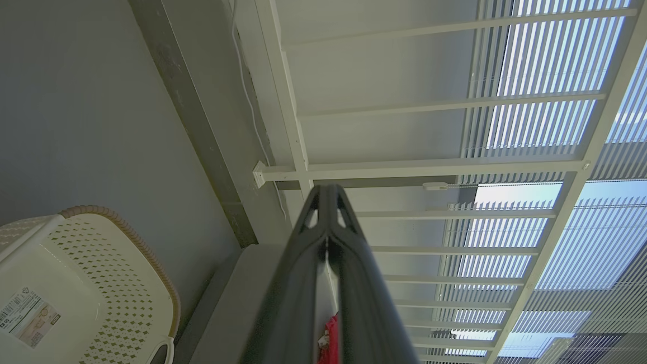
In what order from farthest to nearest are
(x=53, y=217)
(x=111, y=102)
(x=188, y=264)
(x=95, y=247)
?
1. (x=188, y=264)
2. (x=111, y=102)
3. (x=95, y=247)
4. (x=53, y=217)

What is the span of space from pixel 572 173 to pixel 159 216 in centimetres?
114.8

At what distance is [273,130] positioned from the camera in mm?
1072

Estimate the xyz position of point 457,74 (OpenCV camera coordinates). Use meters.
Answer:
(0.436, -0.352, 0.883)

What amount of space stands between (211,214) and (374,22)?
0.767 m

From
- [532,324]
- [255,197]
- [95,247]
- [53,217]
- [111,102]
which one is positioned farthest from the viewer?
[532,324]

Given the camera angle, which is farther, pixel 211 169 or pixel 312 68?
pixel 312 68

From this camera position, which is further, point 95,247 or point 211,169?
point 211,169

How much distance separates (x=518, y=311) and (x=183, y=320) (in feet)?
4.432

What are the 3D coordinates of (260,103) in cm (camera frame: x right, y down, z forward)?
(-23.7, -29.6, 101.6)

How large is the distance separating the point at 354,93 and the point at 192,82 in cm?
55.3

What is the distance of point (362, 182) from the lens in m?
1.130

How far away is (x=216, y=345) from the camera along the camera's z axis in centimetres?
54.9

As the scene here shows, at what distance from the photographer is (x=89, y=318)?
0.438 m

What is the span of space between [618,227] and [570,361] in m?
1.171

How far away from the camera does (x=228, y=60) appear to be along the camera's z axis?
78.0 centimetres

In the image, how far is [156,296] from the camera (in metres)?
0.452

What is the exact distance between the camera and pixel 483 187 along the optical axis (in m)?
0.975

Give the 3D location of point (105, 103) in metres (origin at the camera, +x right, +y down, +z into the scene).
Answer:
(-0.404, -0.146, 0.483)

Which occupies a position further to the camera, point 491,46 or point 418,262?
point 418,262

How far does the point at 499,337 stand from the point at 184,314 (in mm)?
1465

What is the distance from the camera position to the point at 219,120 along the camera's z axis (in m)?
0.723

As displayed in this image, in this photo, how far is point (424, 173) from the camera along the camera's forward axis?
2.753 ft
